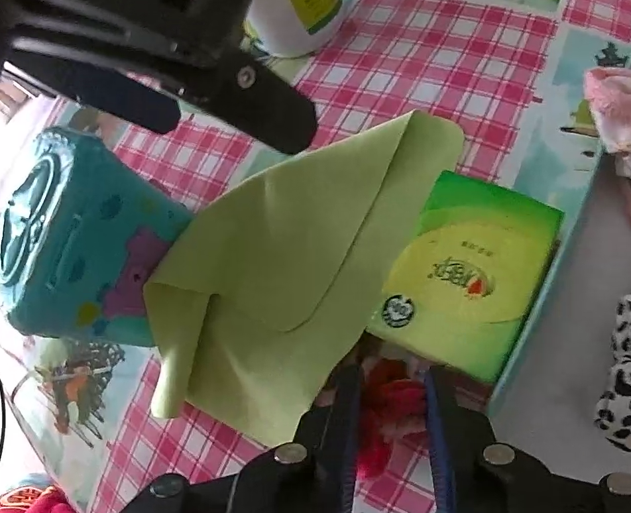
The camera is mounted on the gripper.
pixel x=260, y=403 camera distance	0.16 metres
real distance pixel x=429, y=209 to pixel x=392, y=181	0.04 metres
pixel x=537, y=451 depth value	0.11 metres
